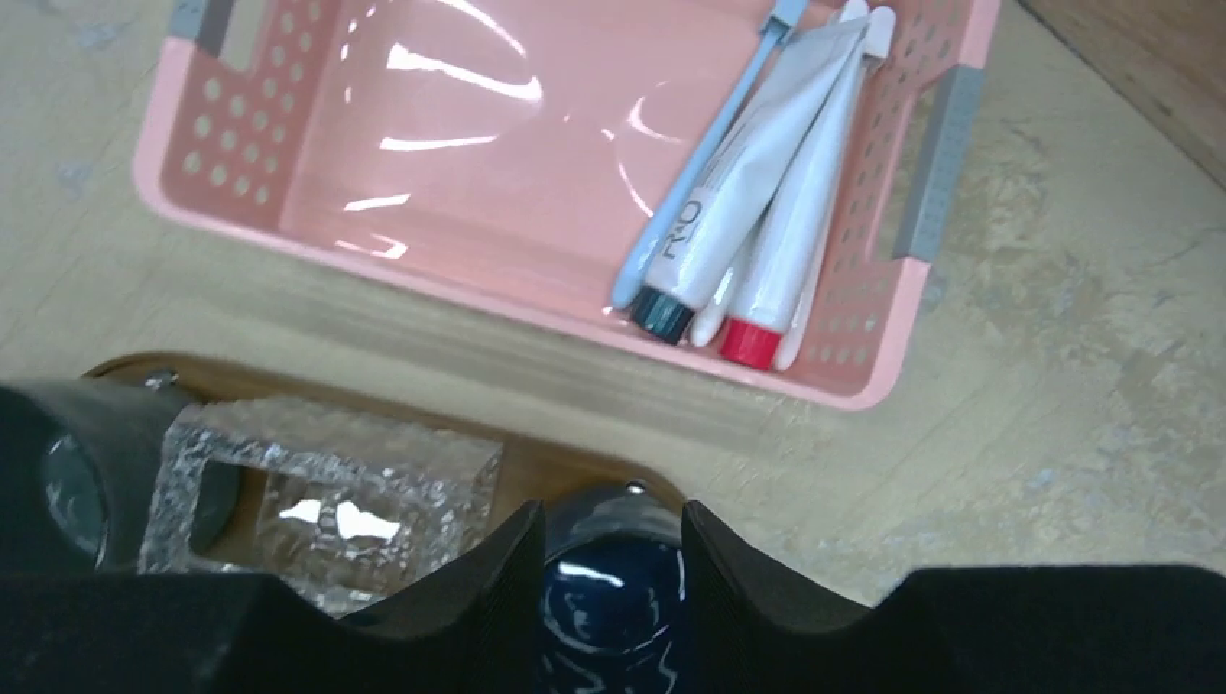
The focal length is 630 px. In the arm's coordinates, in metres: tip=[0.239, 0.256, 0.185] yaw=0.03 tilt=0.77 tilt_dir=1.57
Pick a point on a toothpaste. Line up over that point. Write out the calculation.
Toothpaste: at (746, 166)
Going straight down, the gripper lands at: (604, 438)
Offset right in the picture ≈ 0.065 m
Offset up in the picture ≈ 0.127 m
Picture right, in the arm's axes = (cos(yaw), sin(yaw)) = (cos(0.03), sin(0.03)) = (1.000, 0.030)
Picture up, in the arm's axes = (-sin(yaw), cos(yaw)) = (-0.030, 1.000)
Move = offset right × picture right + offset up × picture up = 0.065 × (1.000, 0.030) + 0.127 × (-0.030, 1.000) = (0.061, 0.129) m
Target = tip + move = (0.239, 0.256) + (0.061, 0.129) = (0.300, 0.385) m
Distance to move = √(0.061² + 0.129²) = 0.143 m
Lined up already (within 0.02 m)? 0.143 ≥ 0.02, so no
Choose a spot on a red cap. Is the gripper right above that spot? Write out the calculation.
Red cap: at (751, 343)
Going straight down, the gripper lands at: (604, 438)
Offset right in the picture ≈ 0.068 m
Offset up in the picture ≈ 0.047 m
Picture right, in the arm's axes = (cos(yaw), sin(yaw)) = (cos(0.03), sin(0.03)) = (1.000, 0.030)
Picture up, in the arm's axes = (-sin(yaw), cos(yaw)) = (-0.030, 1.000)
Move = offset right × picture right + offset up × picture up = 0.068 × (1.000, 0.030) + 0.047 × (-0.030, 1.000) = (0.067, 0.049) m
Target = tip + move = (0.239, 0.256) + (0.067, 0.049) = (0.306, 0.305) m
Distance to move = √(0.067² + 0.049²) = 0.083 m
Lined up (within 0.02 m)? 0.083 ≥ 0.02, so no
